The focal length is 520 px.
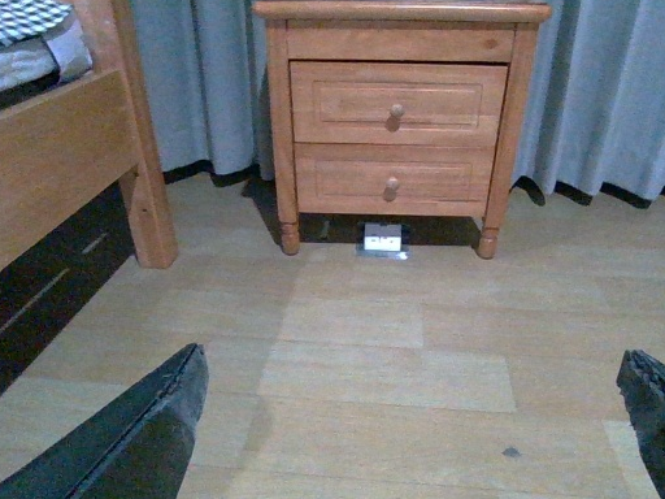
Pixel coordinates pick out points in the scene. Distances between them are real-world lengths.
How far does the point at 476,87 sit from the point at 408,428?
0.571m

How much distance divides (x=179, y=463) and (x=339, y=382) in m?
0.728

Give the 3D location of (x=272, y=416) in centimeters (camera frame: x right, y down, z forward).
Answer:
(-8.6, 23.8, 74.2)

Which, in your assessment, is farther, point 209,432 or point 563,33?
point 563,33

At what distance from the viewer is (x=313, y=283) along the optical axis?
1.025 metres

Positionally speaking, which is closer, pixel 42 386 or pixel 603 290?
pixel 42 386

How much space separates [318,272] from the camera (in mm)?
1061

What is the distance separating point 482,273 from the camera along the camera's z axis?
1.041 m

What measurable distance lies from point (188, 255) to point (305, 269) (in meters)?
0.258

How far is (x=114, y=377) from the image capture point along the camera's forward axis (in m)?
0.817

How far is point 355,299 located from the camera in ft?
3.214

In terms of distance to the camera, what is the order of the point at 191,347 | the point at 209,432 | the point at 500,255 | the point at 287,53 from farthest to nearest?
the point at 500,255 → the point at 287,53 → the point at 209,432 → the point at 191,347

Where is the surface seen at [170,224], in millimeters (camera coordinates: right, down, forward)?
(-320, -50, 1053)

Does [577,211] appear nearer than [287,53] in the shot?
No

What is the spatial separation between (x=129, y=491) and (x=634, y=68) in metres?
1.322

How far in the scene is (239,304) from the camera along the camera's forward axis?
977 mm

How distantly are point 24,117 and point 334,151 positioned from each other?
1.599 ft

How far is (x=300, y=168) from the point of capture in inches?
38.91

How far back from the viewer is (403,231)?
1.152 m

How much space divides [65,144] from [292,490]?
1.826 ft

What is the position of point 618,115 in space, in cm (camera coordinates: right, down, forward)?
(66.7, -31.4, 116.6)

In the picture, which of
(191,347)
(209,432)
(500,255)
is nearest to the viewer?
(191,347)

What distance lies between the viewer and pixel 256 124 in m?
1.267
